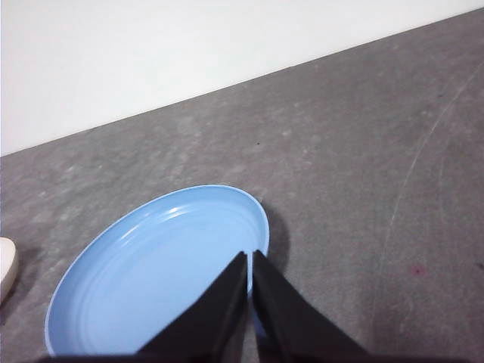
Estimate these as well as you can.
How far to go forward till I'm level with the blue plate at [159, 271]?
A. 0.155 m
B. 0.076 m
A

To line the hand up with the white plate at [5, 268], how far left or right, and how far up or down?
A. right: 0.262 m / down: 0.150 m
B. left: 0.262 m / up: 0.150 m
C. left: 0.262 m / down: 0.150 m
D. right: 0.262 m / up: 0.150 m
C

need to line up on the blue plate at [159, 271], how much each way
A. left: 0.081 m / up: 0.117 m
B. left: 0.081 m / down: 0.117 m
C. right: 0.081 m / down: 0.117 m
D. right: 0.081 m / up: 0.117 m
B

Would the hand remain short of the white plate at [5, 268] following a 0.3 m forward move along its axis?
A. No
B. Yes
A

